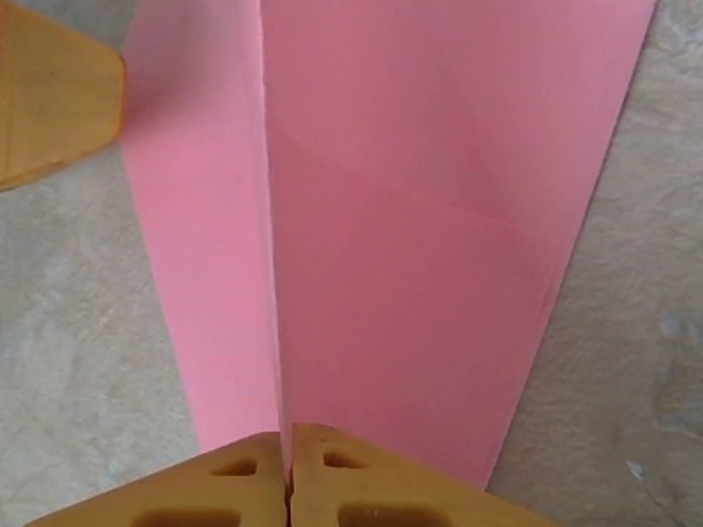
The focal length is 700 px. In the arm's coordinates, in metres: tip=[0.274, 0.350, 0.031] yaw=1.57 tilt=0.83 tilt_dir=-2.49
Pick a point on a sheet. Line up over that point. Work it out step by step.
Sheet: pixel (434, 55)
Where the gripper would land: (352, 442)
Offset right in the picture ≈ 0.015 m
Offset up in the picture ≈ 0.060 m
Picture right, in the arm's axes = (cos(yaw), sin(yaw)) = (cos(1.57), sin(1.57)) = (0.001, 1.000)
Picture up, in the arm's axes = (-sin(yaw), cos(yaw)) = (-1.000, 0.001)
Move = offset right × picture right + offset up × picture up = 0.015 × (0.001, 1.000) + 0.060 × (-1.000, 0.001) = (-0.060, 0.015) m
Goal = tip + move = (0.274, 0.350) + (-0.060, 0.015) = (0.214, 0.365) m
Length of the move = √((-0.060)² + 0.015²) = 0.062 m
Lined up before the move (within 0.02 m)? 0.062 ≥ 0.02, so no
